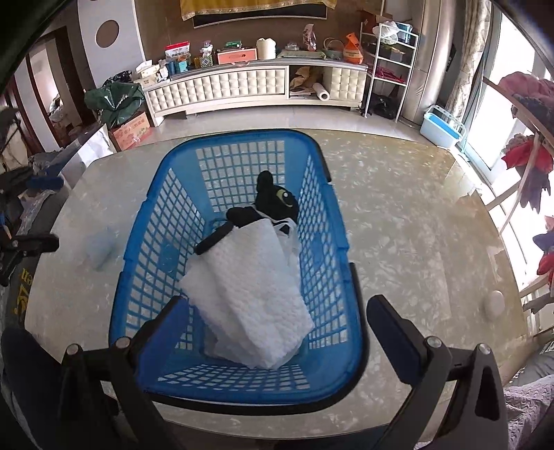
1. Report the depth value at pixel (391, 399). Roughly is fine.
178 mm
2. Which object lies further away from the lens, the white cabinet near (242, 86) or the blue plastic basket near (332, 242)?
the white cabinet
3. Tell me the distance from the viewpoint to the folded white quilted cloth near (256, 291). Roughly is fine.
173 mm
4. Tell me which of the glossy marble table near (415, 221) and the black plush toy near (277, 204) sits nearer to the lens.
the black plush toy
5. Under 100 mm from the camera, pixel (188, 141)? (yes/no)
no
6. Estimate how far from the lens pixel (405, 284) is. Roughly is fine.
262 mm
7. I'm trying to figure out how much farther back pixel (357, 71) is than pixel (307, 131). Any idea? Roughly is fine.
660 mm
